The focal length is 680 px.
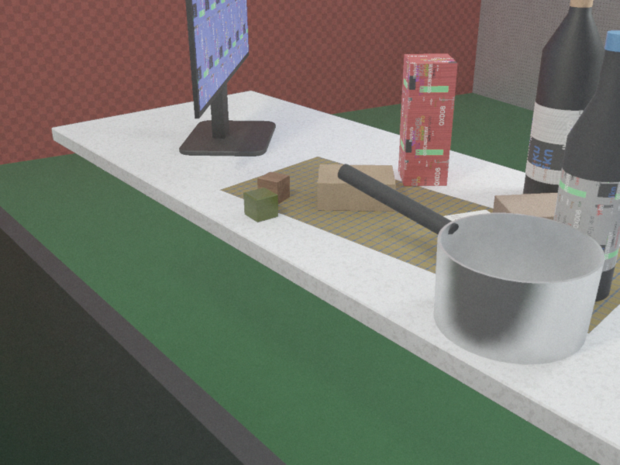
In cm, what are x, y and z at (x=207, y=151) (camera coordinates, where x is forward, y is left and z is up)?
(128.7, 19.5, 15.4)

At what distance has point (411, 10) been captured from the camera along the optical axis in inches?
166.76

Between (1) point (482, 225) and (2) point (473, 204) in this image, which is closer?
(1) point (482, 225)

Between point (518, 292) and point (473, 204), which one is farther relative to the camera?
point (473, 204)

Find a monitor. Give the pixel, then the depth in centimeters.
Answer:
(211, 73), 117.3 centimeters

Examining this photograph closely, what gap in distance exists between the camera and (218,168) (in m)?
1.23

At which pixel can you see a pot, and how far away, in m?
(501, 303), 0.660 m

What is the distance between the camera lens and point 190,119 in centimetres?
152.6

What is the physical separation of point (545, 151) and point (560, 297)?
1.415ft

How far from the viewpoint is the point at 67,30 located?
10.855ft

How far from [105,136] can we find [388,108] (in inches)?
123.19

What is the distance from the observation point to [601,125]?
2.359ft

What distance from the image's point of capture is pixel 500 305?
2.172 ft

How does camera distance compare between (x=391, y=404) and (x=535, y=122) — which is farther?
(x=391, y=404)

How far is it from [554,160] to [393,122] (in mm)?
3077

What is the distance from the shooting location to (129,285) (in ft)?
7.42

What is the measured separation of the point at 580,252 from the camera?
2.456 ft

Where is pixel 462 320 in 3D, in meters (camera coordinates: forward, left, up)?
(0.698, -0.157, -0.091)

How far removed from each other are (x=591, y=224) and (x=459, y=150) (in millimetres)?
2873
